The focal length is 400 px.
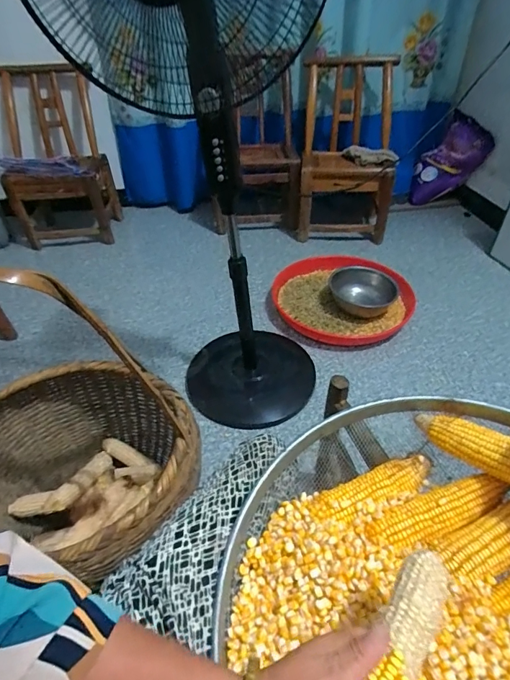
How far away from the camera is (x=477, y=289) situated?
137.3 cm

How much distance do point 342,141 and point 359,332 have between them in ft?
3.003

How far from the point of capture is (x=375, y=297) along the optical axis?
131.5cm

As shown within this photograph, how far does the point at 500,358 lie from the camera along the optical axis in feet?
3.746

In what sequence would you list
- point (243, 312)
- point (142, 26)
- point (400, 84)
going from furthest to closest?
point (400, 84), point (243, 312), point (142, 26)

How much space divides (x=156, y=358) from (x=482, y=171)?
1.562 m

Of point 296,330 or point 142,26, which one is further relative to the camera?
point 296,330

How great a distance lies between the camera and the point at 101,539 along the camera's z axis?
1.725 feet

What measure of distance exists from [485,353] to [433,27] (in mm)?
1279

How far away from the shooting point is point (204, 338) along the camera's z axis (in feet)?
4.054

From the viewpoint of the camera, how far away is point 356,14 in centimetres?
143.3

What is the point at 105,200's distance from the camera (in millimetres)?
1712

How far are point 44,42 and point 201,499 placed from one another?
141.9 cm

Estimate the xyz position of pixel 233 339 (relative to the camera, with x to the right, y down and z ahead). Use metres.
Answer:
(-0.064, -0.001, 1.210)

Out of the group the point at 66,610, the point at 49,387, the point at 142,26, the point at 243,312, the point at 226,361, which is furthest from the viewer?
the point at 226,361

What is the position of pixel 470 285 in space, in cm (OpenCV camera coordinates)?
(75.2, -19.0, 139.2)

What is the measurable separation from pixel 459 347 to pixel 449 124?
109.0 centimetres

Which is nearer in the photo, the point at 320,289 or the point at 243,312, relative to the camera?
the point at 243,312

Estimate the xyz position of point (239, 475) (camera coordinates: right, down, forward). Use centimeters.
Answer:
(-2.0, 17.2, 50.7)

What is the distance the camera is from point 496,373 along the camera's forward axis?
1.103 meters

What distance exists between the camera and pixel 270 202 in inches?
73.05

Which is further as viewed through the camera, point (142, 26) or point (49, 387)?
point (49, 387)

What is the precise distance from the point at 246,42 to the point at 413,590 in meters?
0.661
